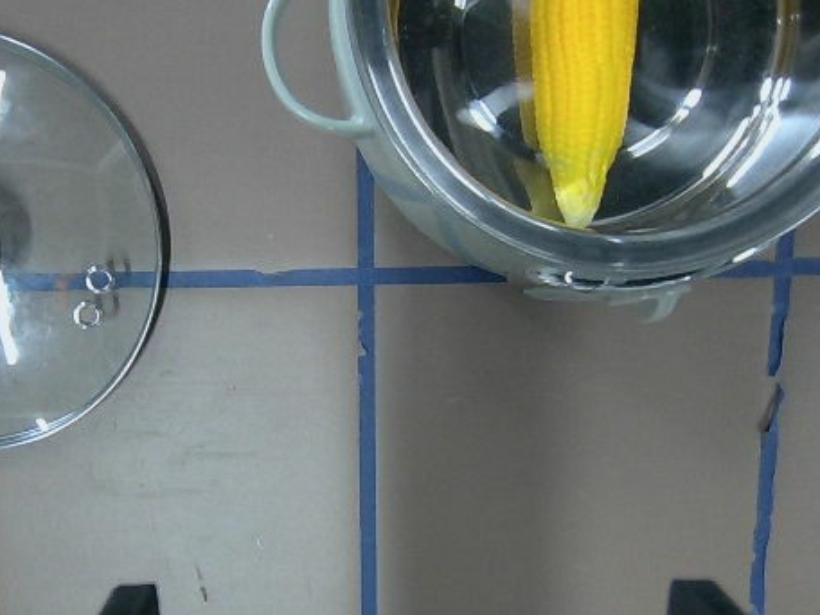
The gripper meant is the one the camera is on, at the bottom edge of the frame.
[request] What's the forward offset of the corn at (581, 11) from the fingertips along the tool axis? I need it in millimetres. Roughly is fine.
[reply] About 250 millimetres
[request] What's the forward offset of the pot at (774, 74) from the fingertips along the tool axis? I need it in millimetres. Roughly is fine.
[reply] About 260 millimetres
[request] Is the gripper more to the left than the corn at (581, 11) is? Write 1 for yes and 0 for no.
[reply] 1
[request] does the gripper need to shift right to line up with the pot at (774, 74)
Write 1 for yes and 0 for no.
[reply] 1
